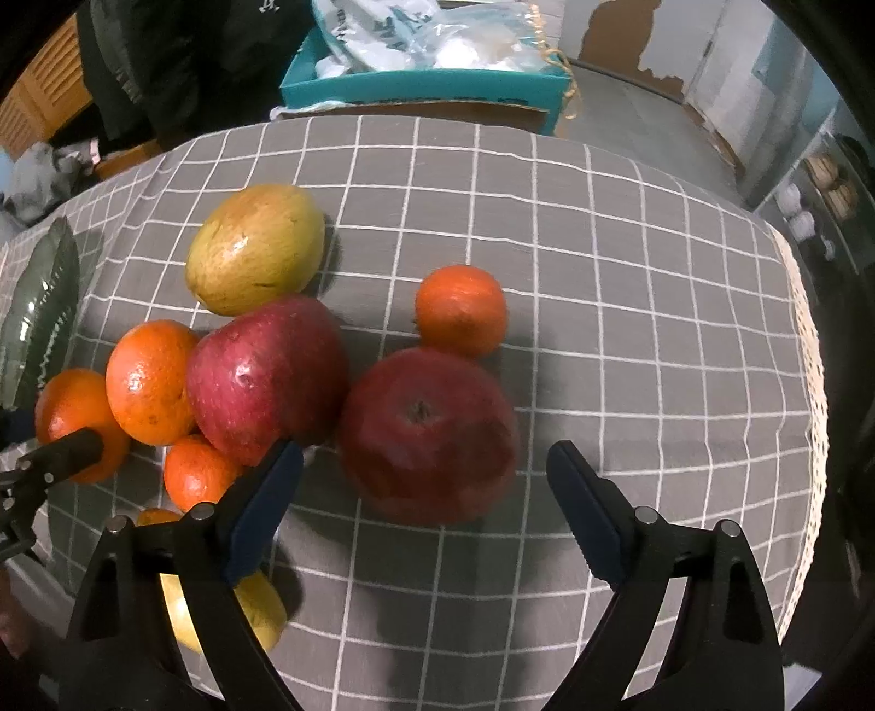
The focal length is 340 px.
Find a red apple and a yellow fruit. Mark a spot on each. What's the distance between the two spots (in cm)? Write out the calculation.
Red apple: pixel (426, 433), depth ≈ 10.3 cm
Yellow fruit: pixel (260, 245), depth ≈ 12.4 cm
Difference in the image plane ≈ 9.8 cm
Depth difference = 12.4 − 10.3 = 2.1 cm
Total distance = √(difference in the image plane² + depth difference²) = √(9.8² + 2.1²) = 10.0 cm
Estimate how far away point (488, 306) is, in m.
0.137
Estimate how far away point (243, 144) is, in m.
0.203
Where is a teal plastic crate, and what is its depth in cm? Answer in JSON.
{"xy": [542, 89], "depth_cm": 29.0}
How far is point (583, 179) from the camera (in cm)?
18.7
